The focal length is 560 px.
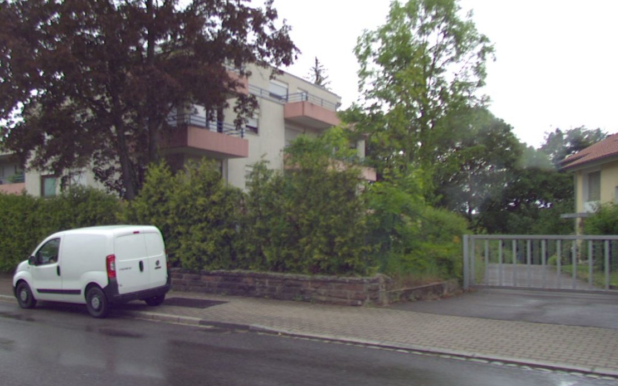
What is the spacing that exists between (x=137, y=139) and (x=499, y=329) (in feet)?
53.9

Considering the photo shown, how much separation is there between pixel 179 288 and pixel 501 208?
53919 mm

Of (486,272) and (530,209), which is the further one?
(530,209)

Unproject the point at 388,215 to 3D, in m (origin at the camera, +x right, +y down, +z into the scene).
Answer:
(1.84, 0.54, 13.63)

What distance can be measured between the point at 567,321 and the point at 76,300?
8.62 m

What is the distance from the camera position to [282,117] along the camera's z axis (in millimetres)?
31517

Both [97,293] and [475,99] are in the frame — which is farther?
[475,99]

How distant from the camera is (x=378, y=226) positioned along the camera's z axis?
38.0 ft

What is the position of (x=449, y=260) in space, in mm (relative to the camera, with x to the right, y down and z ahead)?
(3051, 1465, 12724)

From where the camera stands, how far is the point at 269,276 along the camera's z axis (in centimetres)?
1198

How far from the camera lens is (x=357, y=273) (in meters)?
11.0

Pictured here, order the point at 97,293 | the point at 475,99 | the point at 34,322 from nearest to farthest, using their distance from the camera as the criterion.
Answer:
the point at 97,293
the point at 34,322
the point at 475,99

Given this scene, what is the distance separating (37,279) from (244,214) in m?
4.82

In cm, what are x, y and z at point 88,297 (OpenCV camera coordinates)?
(-420, 194, 1011)

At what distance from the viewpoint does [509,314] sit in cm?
964

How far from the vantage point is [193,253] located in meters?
13.0

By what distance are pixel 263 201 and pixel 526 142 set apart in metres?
57.1

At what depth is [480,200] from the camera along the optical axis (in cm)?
6561

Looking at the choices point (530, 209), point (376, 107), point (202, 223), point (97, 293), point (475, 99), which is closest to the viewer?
point (97, 293)

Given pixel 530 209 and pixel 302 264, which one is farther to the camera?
pixel 530 209

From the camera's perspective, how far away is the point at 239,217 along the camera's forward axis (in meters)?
12.6

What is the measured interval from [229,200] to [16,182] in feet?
89.6

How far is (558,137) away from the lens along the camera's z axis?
67136 mm
